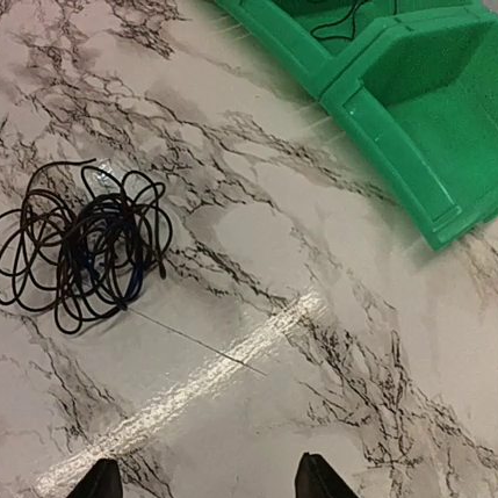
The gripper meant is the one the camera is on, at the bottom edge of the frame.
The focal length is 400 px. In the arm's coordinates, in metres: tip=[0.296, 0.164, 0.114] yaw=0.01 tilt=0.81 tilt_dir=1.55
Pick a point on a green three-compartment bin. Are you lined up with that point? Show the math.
Green three-compartment bin: at (449, 103)
Where the gripper would land if it went straight down: (202, 448)
Gap right in the image ~ 0.209 m
Gap up in the image ~ 0.242 m
Image right, in the arm's axes = (cos(yaw), sin(yaw)) = (cos(0.01), sin(0.01)) = (1.000, 0.010)
Image up, in the arm's axes = (-sin(yaw), cos(yaw)) = (-0.010, 1.000)
Move = gap right * image right + gap up * image up = 0.209 * (1.000, 0.010) + 0.242 * (-0.010, 1.000) = (0.207, 0.244) m
Goal = tip + move = (0.296, 0.164) + (0.207, 0.244) = (0.503, 0.408) m
Distance to move = sqrt(0.207**2 + 0.244**2) = 0.320 m
Lined up (within 0.02 m)? 0.320 >= 0.02, so no
